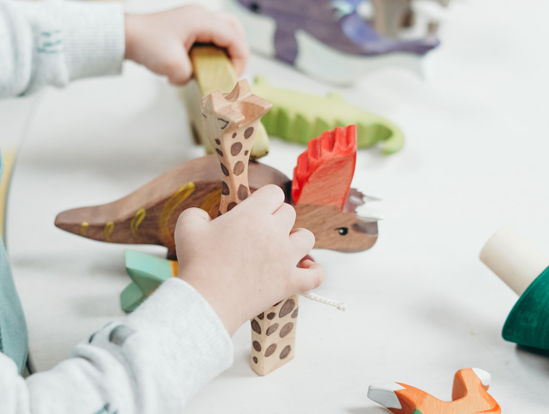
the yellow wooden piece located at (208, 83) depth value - 19 inches
